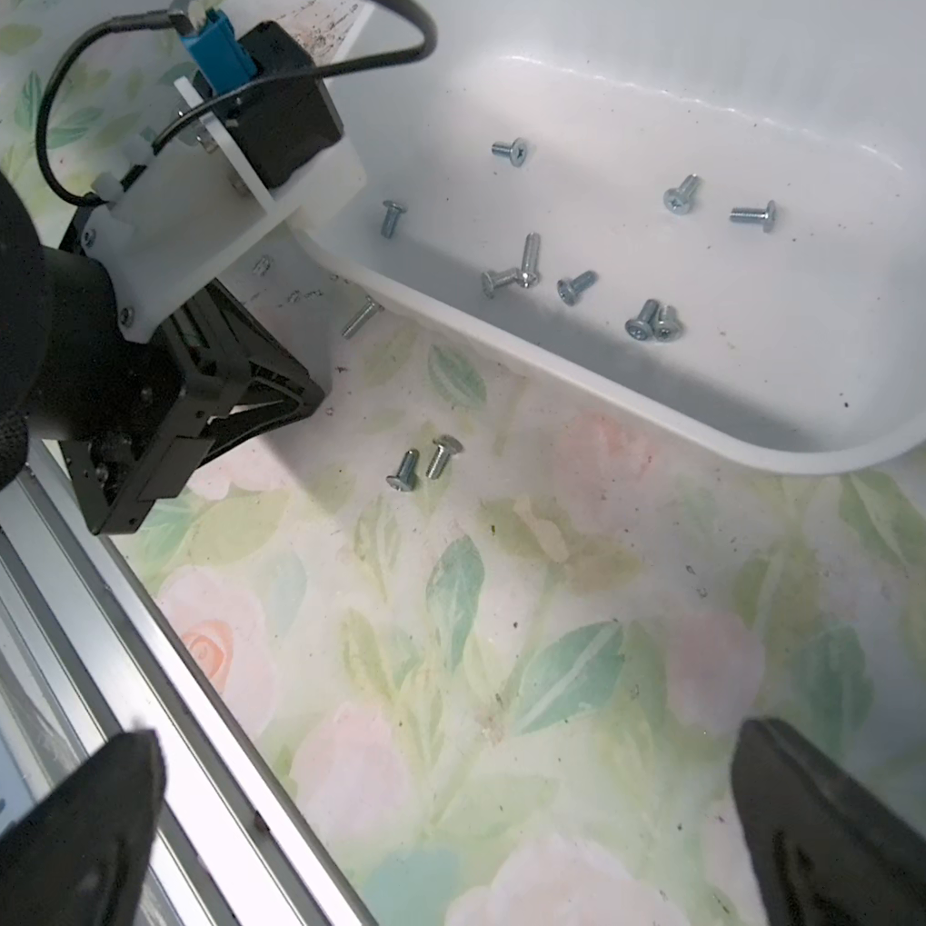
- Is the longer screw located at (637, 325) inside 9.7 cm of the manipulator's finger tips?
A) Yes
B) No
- B)
